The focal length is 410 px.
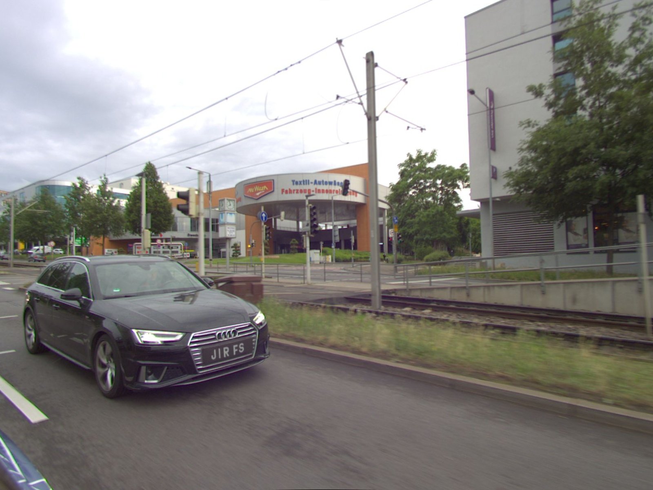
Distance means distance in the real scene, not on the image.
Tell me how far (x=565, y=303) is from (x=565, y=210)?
1383cm

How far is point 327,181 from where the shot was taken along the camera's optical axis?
247 ft

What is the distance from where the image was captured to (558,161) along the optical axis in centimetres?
2154

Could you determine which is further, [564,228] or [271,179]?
[271,179]

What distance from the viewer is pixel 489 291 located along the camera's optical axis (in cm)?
1353

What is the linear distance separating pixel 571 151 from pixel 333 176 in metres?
56.5

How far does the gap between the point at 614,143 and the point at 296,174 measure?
189 ft

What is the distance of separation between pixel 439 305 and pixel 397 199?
41.3 metres

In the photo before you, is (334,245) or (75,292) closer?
(75,292)

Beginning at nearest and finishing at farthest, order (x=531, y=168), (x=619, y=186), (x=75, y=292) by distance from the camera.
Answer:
(x=75, y=292) → (x=619, y=186) → (x=531, y=168)

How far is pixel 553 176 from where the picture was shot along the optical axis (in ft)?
73.5

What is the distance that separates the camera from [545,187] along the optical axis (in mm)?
24054

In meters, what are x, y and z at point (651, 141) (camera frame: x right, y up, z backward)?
(15.35, 4.76, -19.23)

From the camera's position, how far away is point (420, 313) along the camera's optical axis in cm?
1122

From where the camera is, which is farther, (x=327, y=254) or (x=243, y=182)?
(x=243, y=182)

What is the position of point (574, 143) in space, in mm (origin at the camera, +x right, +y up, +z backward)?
(12749, 5060, -20883)

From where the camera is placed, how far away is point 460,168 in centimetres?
5173

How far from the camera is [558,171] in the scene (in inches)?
854

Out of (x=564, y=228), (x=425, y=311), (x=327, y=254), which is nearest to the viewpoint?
(x=425, y=311)

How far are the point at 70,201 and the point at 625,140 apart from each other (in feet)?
248

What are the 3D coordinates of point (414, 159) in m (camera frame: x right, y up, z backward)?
(11.52, 10.87, -53.00)

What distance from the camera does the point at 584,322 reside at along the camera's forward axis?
29.9ft

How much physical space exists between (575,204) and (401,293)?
1370 cm
